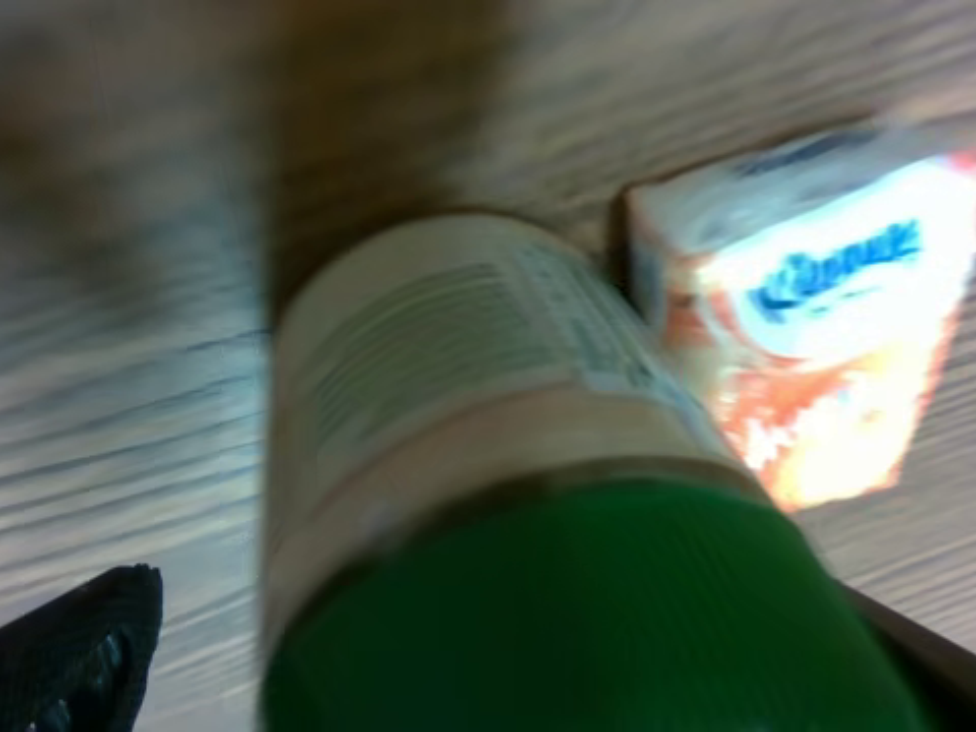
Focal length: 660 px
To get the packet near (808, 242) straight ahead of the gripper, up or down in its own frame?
Up
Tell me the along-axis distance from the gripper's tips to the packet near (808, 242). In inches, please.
1.1 inches
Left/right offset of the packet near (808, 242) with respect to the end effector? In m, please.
Right: 0.051 meters
